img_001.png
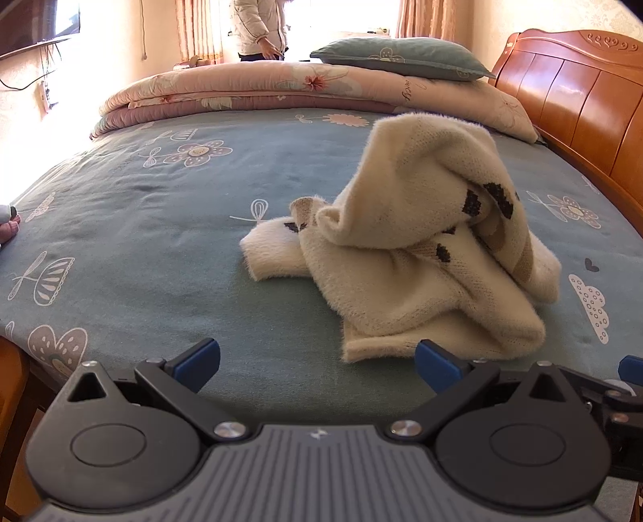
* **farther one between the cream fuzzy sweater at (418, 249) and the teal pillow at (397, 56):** The teal pillow.
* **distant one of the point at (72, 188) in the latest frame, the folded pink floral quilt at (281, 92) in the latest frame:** The folded pink floral quilt at (281, 92) in the latest frame.
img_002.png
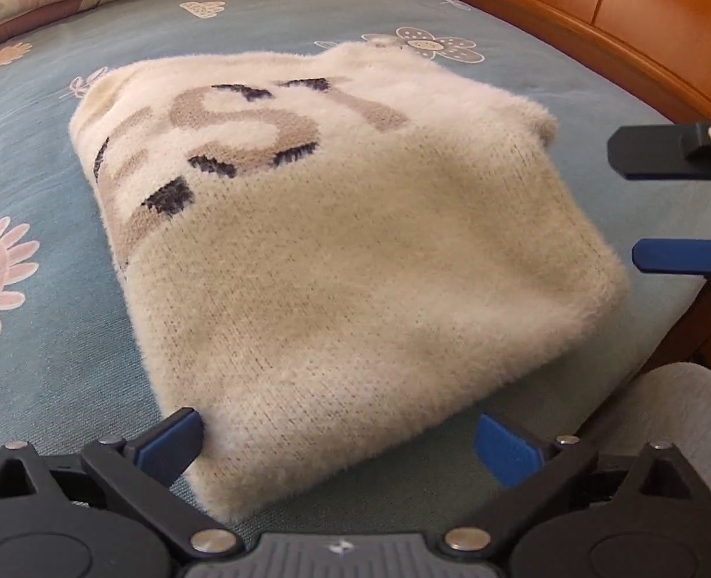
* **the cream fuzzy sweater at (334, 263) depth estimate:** 16.4 centimeters.
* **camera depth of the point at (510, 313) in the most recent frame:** 17.4 centimeters.
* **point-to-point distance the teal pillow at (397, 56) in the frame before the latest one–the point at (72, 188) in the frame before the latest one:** 115.9 centimeters.
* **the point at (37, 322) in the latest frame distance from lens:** 19.4 centimeters.
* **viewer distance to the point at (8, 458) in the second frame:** 6.9 centimeters.
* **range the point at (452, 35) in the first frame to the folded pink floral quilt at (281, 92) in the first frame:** 184.1 centimeters.
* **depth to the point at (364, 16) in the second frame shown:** 57.1 centimeters.
